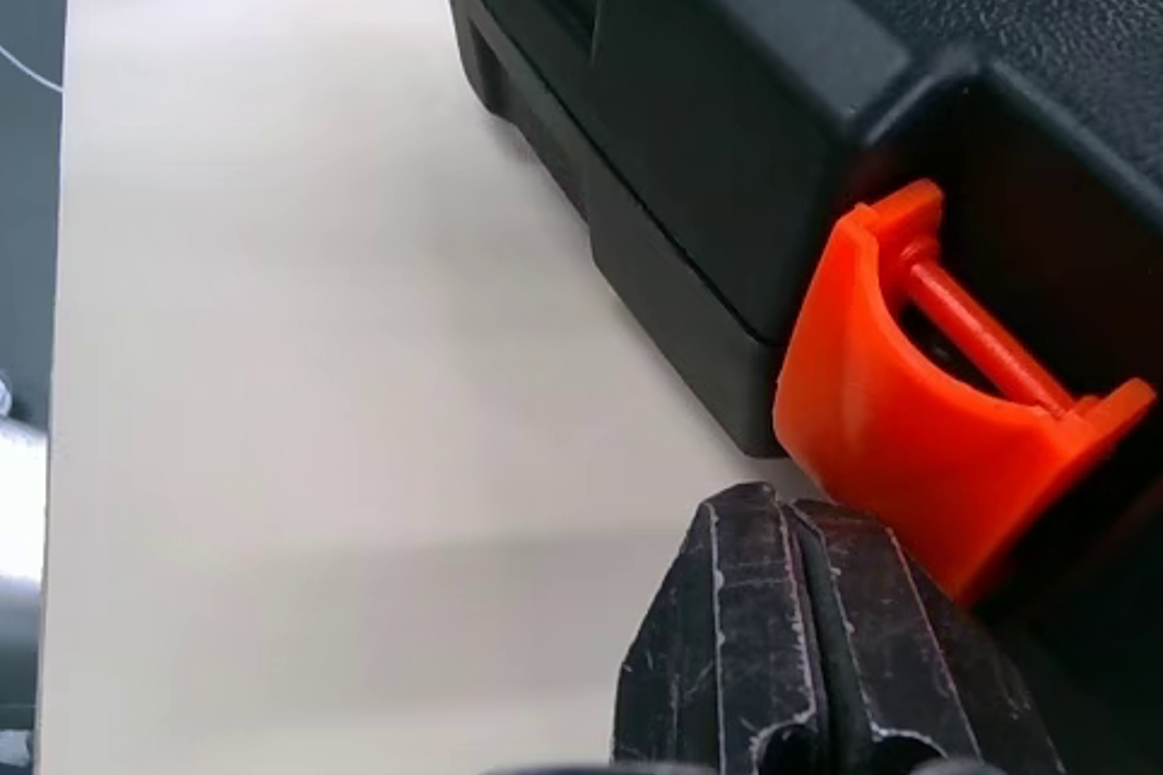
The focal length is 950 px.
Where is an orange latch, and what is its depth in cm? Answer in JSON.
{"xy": [942, 439], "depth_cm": 7.9}
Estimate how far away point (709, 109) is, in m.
0.089
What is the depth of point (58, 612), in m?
0.105
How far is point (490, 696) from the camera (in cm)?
10.7
